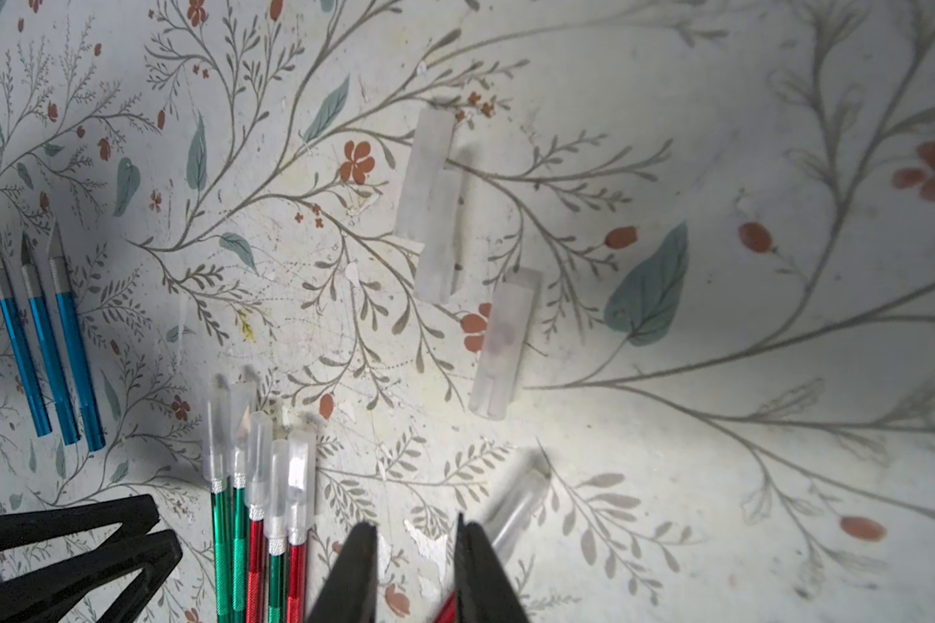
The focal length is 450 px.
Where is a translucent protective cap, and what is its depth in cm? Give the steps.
Pixel: (301, 474)
Edge pixels: (298, 544), (303, 429)
Size in pixels = √((303 - 298)² + (544 - 429)²) = 115 px
True size ≈ 5.1 cm
Distance = focal length × true size / size in pixels = 450 × 5.1 / 115 = 20.0 cm
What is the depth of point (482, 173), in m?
0.14
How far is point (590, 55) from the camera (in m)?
0.12
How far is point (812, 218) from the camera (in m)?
0.11
